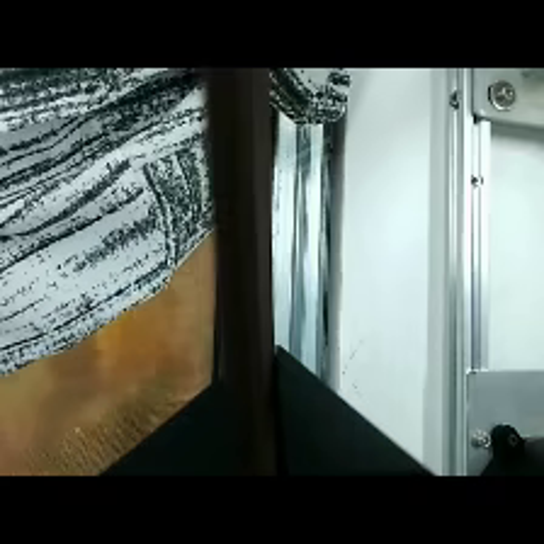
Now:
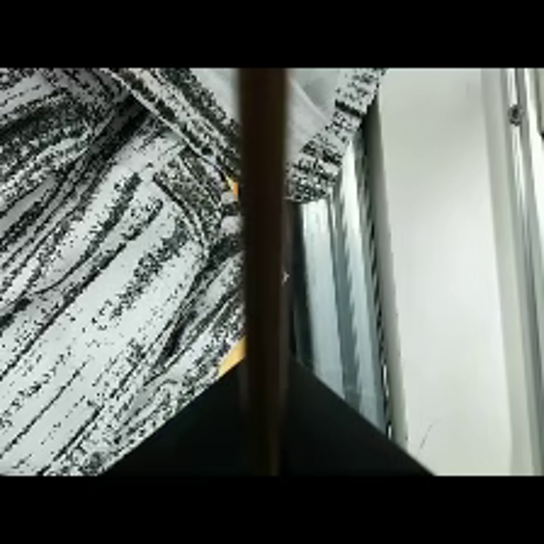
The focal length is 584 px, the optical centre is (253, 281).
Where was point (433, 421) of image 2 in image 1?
[362, 336]
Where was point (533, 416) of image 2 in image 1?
[446, 348]
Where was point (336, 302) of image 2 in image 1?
[293, 220]
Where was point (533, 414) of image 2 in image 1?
[446, 346]
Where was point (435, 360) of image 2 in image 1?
[370, 285]
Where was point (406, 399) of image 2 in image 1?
[342, 313]
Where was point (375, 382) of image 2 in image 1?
[317, 293]
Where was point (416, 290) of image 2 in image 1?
[360, 223]
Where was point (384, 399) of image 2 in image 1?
[324, 309]
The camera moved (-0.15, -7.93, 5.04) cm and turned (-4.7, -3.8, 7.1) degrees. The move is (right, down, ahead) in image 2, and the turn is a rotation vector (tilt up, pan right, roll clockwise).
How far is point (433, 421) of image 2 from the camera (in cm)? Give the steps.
In image 1: (362, 336)
Lens distortion: small
Corrected for the turn = (362, 336) rotated by (4.7, 3.8, -7.1) degrees = (405, 272)
Shift in y = 272 − 421 = -149 px
Pixels from centre = 272 − 281 = -9 px
Depth = (focal length × move down − pixels from centre × move ahead) ÷ shift = (584 × (-7.93) − (-9) × 5.04) ÷ (-149) = (-4631.12 − (-45.36)) ÷ (-149) = -4585.76 ÷ (-149) = 30.8 cm
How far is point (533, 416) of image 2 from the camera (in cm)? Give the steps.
In image 1: (446, 348)
Lens distortion: small
Corrected for the turn = (446, 348) rotated by (4.7, 3.8, -7.1) degrees = (493, 274)
Shift in y = 274 − 416 = -142 px
Pixels from centre = 274 − 281 = -7 px
Depth = (focal length × move down − pixels from centre × move ahead) ÷ shift = (584 × (-7.93) − (-7) × 5.04) ÷ (-142) = (-4631.12 − (-35.28)) ÷ (-142) = -4595.84 ÷ (-142) = 32.4 cm
